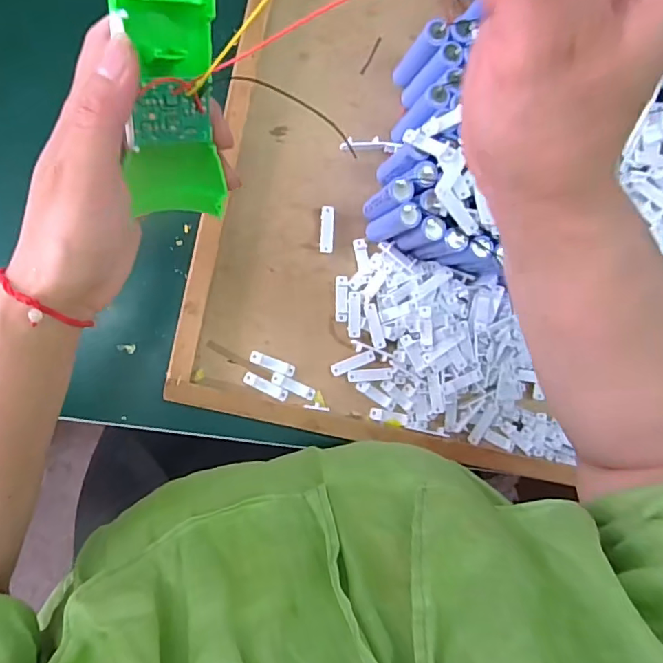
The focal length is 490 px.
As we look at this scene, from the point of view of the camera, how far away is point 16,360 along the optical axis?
21.0 centimetres

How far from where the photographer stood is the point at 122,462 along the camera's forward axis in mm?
477

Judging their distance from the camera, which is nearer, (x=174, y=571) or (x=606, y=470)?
(x=174, y=571)

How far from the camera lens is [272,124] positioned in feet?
1.333

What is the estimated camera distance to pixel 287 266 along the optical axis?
15.93 inches

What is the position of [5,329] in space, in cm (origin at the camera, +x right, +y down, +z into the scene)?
(-14.5, -0.1, 20.4)

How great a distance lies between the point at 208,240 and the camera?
374 mm

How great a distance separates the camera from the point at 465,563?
231 mm

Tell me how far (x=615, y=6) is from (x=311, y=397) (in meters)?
0.303

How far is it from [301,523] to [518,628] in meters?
0.113

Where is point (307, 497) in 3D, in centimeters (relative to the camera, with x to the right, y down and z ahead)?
(-1.5, 9.7, 28.3)

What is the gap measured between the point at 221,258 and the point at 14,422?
20.9 centimetres

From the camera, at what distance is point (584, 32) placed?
0.473 feet

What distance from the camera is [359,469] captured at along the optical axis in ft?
0.994

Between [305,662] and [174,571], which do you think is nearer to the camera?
[305,662]

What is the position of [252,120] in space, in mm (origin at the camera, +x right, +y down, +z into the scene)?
(-65, -166, 398)

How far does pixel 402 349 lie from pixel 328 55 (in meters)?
0.253

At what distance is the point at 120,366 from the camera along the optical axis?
0.367m

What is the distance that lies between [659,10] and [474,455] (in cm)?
32.9

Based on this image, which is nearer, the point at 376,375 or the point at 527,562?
the point at 527,562

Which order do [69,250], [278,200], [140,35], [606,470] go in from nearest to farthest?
1. [69,250]
2. [140,35]
3. [606,470]
4. [278,200]

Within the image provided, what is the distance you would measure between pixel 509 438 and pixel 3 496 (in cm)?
38.3

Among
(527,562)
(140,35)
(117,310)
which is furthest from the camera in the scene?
(117,310)
